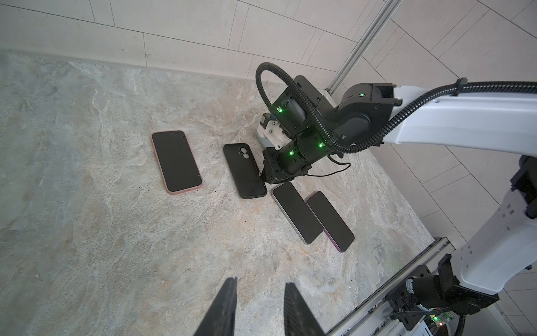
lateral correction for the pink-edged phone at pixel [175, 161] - Left
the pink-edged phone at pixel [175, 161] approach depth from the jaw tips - 0.321 m
